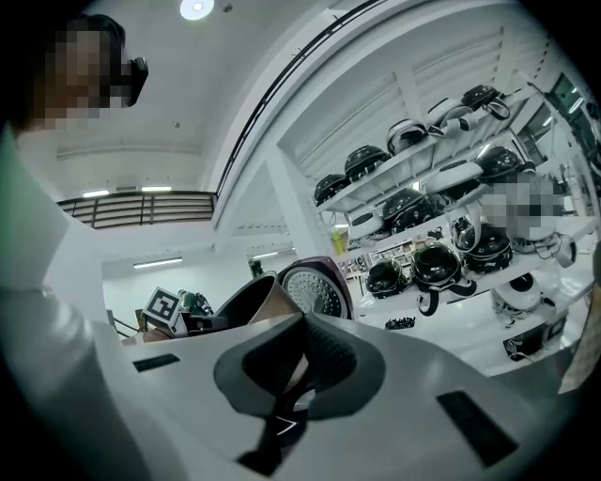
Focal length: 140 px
Is distance camera to point 317,264 smaller than 280 mm?
A) Yes
B) No
-> B) No
Is distance camera to point 261,177 smaller than 700 mm?
A) No
B) Yes
-> A) No
Is distance camera to point 408,307 smaller than 500 mm?
A) Yes
B) No
-> B) No
Is distance camera to point 398,201 smaller than 1200 mm?
A) No
B) Yes
-> B) Yes
